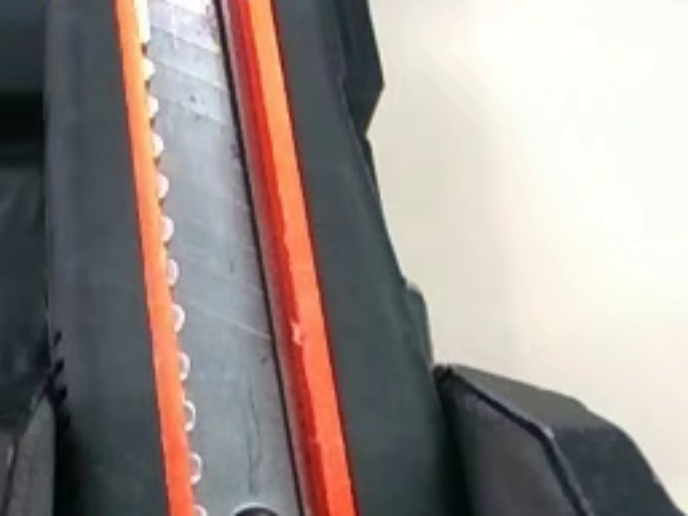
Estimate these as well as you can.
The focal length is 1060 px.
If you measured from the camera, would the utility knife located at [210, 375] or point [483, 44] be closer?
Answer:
The utility knife located at [210, 375]
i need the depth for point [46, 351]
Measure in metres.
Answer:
Approximately 0.138 m
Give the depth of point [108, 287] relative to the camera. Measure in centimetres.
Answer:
Approximately 9.2 cm
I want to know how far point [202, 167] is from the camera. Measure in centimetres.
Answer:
Approximately 10.5 cm
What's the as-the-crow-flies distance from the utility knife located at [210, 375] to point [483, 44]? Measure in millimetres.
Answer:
Approximately 130 mm
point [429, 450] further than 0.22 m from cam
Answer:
No
